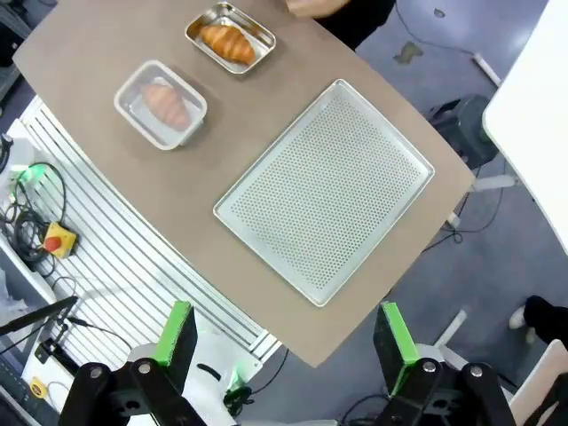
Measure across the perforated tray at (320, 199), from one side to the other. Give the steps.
Real size ≈ 30.8 cm
Edge pixels: (274, 142), (380, 241)
Size in pixels = √((380 − 274)² + (241 − 142)²) = 145 px
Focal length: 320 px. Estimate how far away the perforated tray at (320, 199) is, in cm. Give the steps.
Depth = focal length × real size ÷ size in pixels = 320 × 30.8 ÷ 145 = 68.0 cm
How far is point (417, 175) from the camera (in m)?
0.68
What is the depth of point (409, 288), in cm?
158.7
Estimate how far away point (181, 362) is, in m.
0.10
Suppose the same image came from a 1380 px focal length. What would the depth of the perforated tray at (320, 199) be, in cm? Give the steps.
Depth = focal length × real size ÷ size in pixels = 1380 × 30.8 ÷ 145 = 293.1 cm
